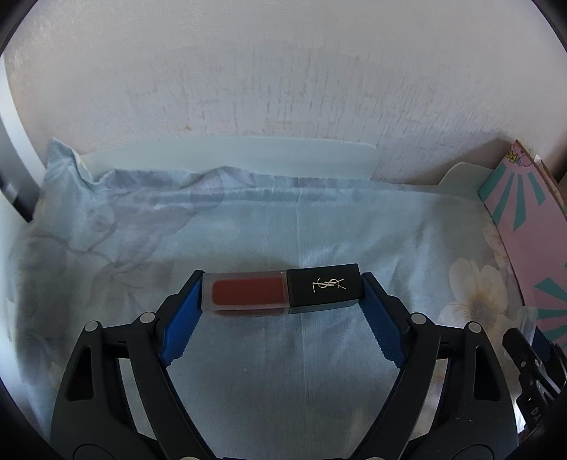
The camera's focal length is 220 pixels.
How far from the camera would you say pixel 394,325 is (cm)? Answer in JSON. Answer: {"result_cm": 7.1}
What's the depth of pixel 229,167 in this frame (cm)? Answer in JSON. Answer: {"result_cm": 18.7}
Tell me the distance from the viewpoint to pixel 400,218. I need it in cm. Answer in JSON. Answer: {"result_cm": 17.9}
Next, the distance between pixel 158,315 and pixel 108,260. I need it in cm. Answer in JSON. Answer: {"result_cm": 10.2}
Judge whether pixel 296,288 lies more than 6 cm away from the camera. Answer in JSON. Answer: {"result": true}
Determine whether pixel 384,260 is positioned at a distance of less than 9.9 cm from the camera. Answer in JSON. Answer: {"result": false}
